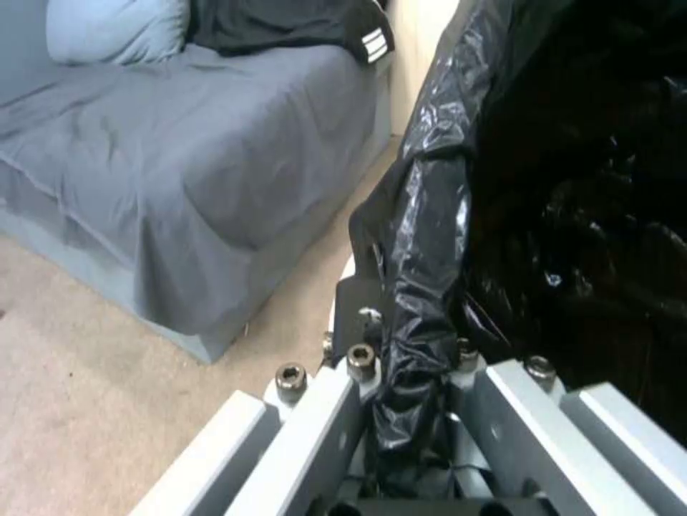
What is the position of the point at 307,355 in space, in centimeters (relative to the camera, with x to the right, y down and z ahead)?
(-6.5, 12.4, 62.0)

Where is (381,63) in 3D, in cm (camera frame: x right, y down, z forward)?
(9.1, -37.0, 87.8)

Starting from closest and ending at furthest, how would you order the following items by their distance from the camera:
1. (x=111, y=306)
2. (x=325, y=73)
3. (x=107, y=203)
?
(x=107, y=203)
(x=325, y=73)
(x=111, y=306)

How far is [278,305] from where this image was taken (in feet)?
2.328

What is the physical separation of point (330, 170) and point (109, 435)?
0.535m

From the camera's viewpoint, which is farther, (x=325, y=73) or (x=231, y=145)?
(x=325, y=73)

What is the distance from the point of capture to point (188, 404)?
593 mm

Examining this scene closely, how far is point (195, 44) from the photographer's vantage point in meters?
0.992

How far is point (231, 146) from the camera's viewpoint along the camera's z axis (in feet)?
1.746

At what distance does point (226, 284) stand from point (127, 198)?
156 millimetres

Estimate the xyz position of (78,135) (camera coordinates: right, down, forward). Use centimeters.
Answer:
(-45.4, -16.2, 59.8)

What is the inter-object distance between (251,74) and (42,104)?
1.667ft

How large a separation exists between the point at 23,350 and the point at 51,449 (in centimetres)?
28.9

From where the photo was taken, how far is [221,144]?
52.5 centimetres

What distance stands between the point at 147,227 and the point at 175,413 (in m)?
0.257

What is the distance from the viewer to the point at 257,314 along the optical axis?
704mm

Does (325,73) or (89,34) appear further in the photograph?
(89,34)

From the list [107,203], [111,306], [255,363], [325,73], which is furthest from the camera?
[111,306]

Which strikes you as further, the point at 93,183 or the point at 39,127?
the point at 39,127

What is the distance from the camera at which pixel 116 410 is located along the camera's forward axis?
0.613 meters

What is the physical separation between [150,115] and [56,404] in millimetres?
433

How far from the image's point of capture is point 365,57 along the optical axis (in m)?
0.794

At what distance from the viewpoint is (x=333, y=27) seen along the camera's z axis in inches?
30.48
